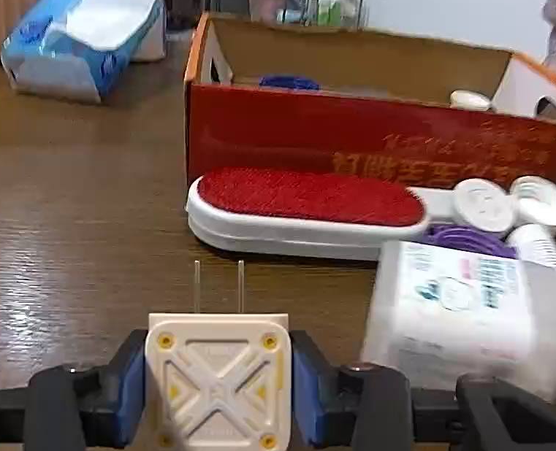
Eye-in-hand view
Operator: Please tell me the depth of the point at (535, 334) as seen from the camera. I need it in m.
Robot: 0.188
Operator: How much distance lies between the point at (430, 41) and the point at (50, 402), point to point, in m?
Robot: 0.517
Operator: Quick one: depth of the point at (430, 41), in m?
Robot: 0.513
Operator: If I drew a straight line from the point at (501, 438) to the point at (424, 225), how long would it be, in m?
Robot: 0.215
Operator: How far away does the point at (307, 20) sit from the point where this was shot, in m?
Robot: 2.077
